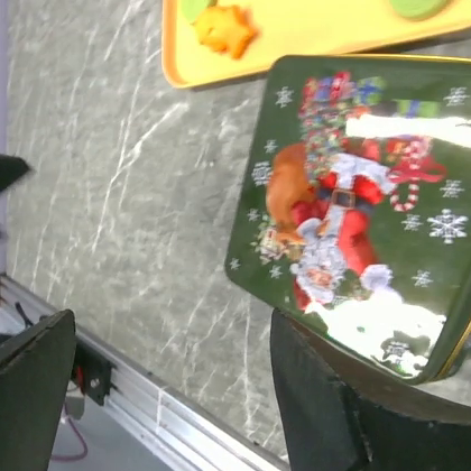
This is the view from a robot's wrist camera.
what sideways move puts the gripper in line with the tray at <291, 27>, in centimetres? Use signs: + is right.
8.8
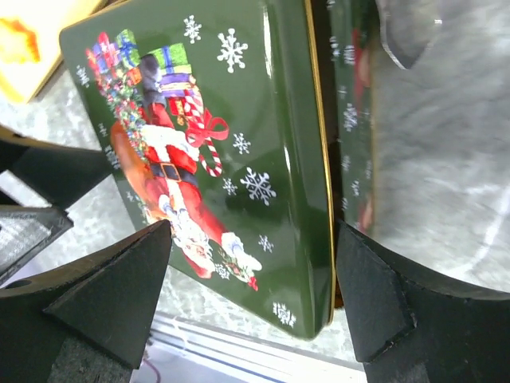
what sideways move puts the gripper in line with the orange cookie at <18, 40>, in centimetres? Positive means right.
-22.1
